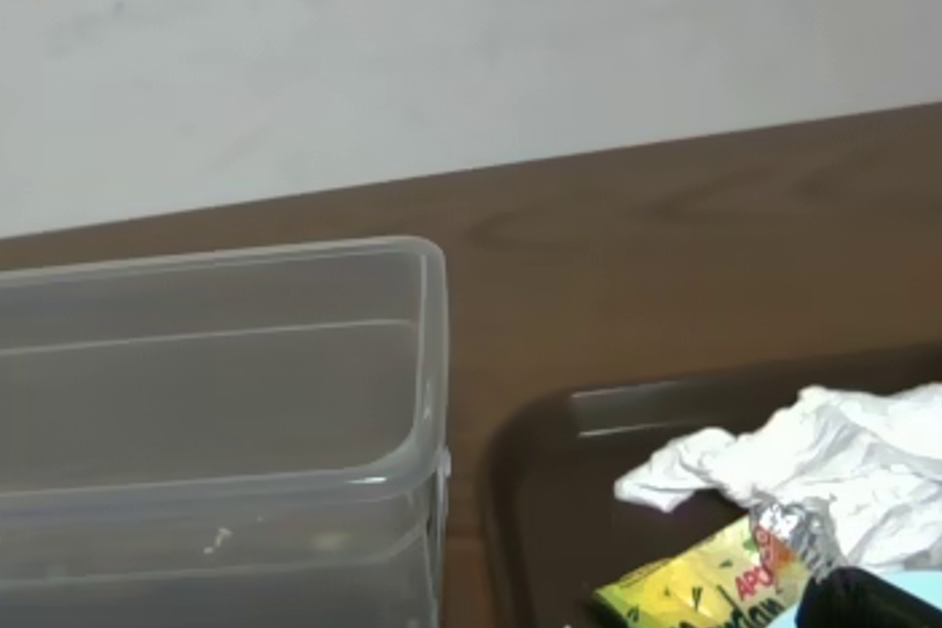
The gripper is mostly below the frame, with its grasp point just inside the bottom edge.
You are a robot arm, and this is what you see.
**Question:** Find: distance between gripper tips and the white tissue at 919,465. Use mm.
**Answer:** 266

